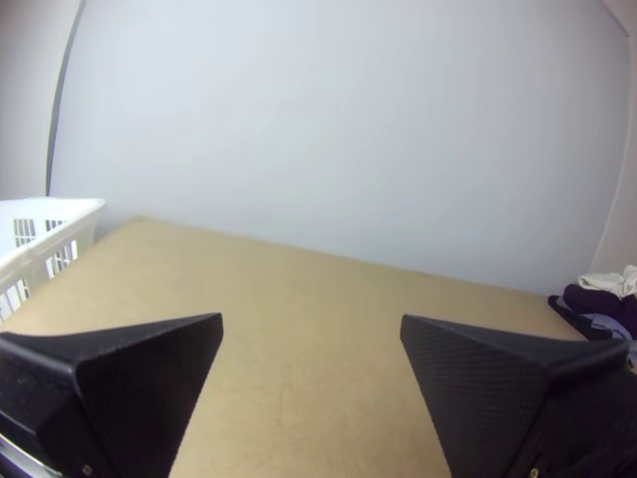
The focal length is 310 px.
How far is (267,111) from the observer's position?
0.600m

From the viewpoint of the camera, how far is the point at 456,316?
1.520 ft

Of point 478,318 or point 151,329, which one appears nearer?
point 151,329

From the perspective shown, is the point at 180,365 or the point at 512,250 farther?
the point at 512,250

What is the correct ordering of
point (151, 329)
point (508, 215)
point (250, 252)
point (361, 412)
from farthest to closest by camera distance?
point (508, 215) → point (250, 252) → point (361, 412) → point (151, 329)

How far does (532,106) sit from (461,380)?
89.3 cm

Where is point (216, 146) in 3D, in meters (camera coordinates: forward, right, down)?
(0.611, -0.219, -0.200)

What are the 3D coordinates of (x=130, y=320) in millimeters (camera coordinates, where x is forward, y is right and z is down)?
(259, -190, 82)

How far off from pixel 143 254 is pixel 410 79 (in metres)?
0.635

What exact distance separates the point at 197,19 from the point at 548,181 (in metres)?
1.025

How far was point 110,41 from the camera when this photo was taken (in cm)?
49.5

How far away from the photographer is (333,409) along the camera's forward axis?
23.3 centimetres

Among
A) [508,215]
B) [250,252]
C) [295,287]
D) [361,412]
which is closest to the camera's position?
[361,412]

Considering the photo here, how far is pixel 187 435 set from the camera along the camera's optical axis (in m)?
0.169

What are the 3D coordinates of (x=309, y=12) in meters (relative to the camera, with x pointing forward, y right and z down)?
(0.536, -0.017, -0.497)

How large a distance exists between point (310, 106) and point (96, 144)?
52.5 centimetres

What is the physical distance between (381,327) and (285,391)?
0.600 ft

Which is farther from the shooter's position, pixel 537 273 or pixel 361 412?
pixel 537 273

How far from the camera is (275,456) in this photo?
0.574ft

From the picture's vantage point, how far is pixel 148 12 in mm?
488

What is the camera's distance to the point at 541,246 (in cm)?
77.5

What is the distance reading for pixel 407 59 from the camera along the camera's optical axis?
1.923 feet

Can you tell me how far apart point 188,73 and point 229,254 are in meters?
0.421
